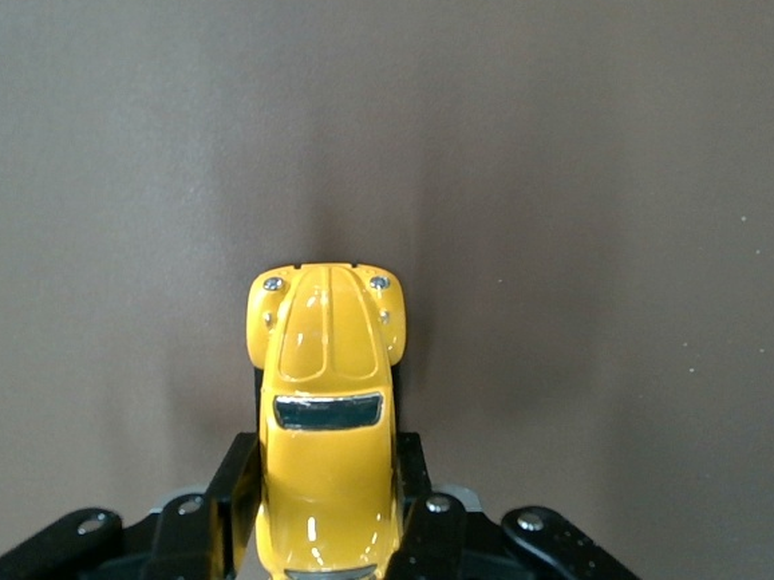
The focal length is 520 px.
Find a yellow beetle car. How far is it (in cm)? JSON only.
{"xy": [326, 322], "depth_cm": 14.6}
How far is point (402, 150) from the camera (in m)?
0.17
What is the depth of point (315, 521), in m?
0.14
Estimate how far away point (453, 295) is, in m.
0.17
